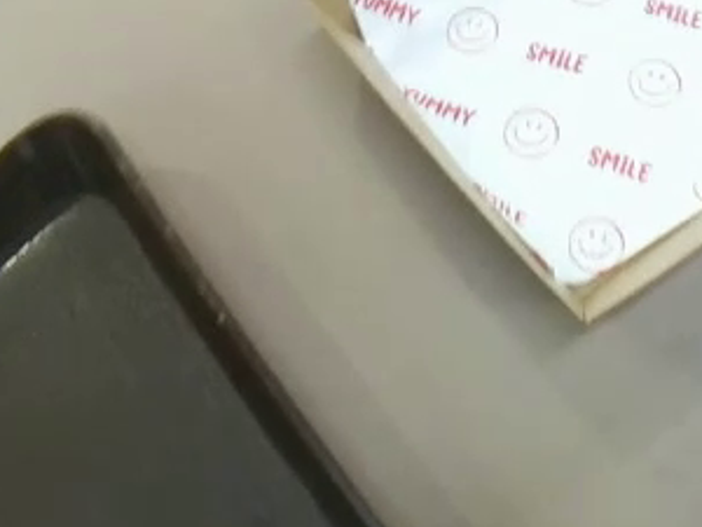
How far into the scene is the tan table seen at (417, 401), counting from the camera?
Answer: approximately 26.8 centimetres
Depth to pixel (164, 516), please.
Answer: approximately 27.4 centimetres
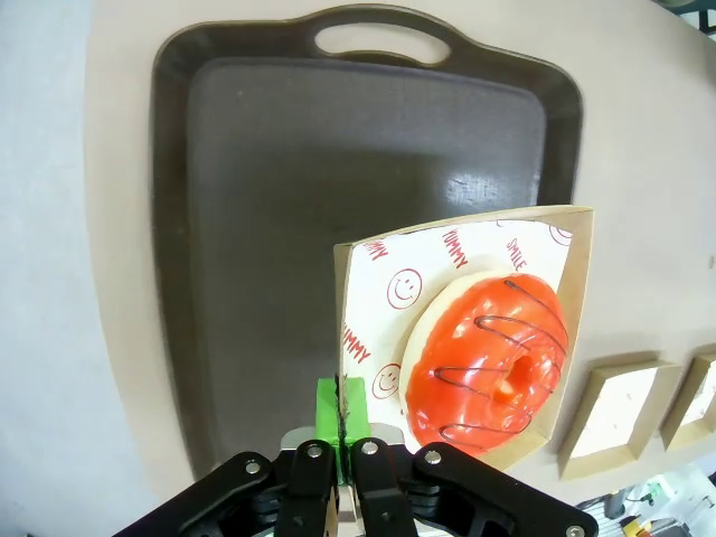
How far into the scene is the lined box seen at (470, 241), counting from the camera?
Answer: approximately 15.6 centimetres
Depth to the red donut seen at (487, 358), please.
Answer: approximately 14.6 centimetres
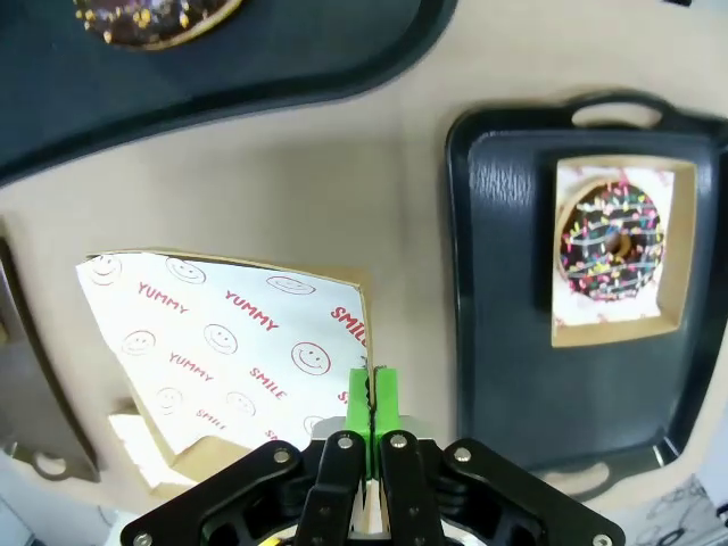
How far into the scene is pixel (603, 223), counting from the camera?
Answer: approximately 26.1 centimetres
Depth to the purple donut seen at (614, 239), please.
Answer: approximately 26.3 centimetres
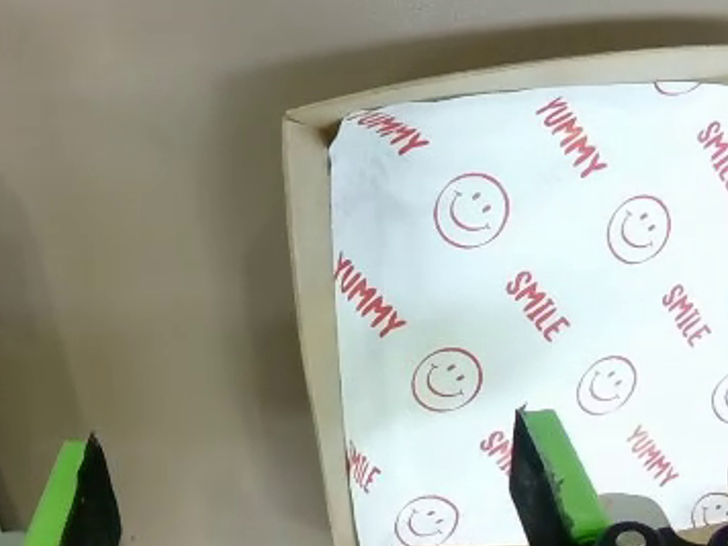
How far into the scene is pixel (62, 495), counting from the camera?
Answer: approximately 10.9 centimetres
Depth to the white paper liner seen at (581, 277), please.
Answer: approximately 18.4 centimetres
